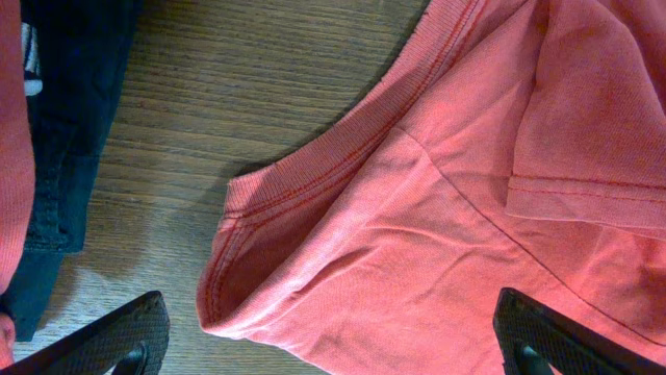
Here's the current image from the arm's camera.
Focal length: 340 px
(1) Robot: what's my move to the T-shirt located at (x=477, y=188) in my own frame, on all axes? No need to be exact. Write numbers in words.
Solution: Seven centimetres right, zero centimetres up, eight centimetres forward.
(2) Tell me if the dark garment located at (x=84, y=26) is further right than the fingers.
Solution: No.
(3) how far till the fingertips are even with the dark garment located at (x=84, y=26)
No need to be exact. Write numbers in words.
Solution: Five centimetres.
